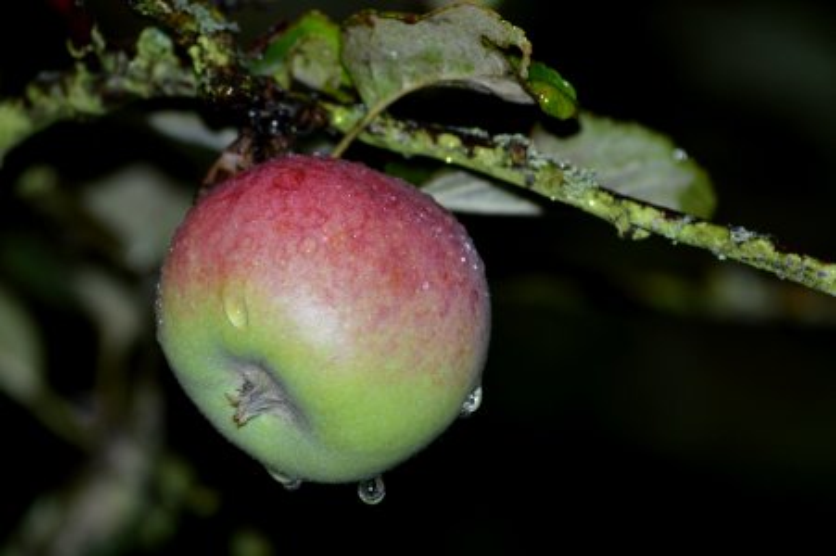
I'd like to know the width of the apple.
1) 3.6 cm
2) 1.1 cm
3) 6.5 cm
4) 2.0 cm
-> 3)
What depth does the camera see the apple at?
1) 81.4 cm
2) 118.7 cm
3) 55.8 cm
4) 38.2 cm
-> 4)
How far off is the green leaf at column 634, row 164 from whoever took this picture?
1) 112.8 cm
2) 178.9 cm
3) 71.1 cm
4) 44.8 cm
-> 4)
